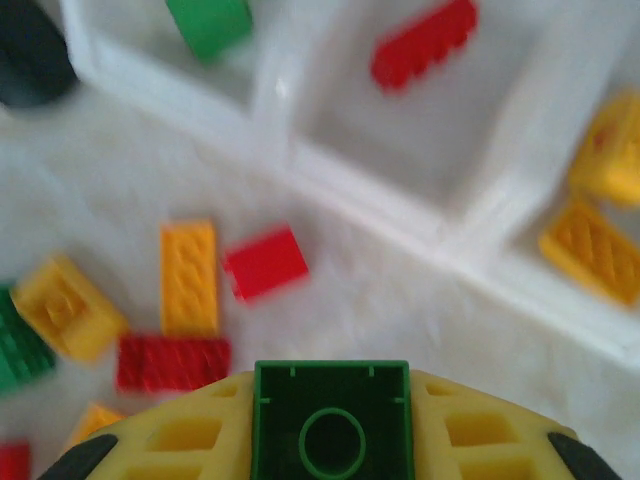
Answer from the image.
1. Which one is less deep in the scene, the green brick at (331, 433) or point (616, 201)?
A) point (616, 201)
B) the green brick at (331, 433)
B
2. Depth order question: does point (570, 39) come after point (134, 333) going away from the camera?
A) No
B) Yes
A
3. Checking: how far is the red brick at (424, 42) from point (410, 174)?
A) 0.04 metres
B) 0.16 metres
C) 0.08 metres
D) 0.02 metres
C
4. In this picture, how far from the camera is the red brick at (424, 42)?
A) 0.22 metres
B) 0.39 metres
A
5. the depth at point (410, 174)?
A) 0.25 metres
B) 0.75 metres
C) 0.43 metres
A
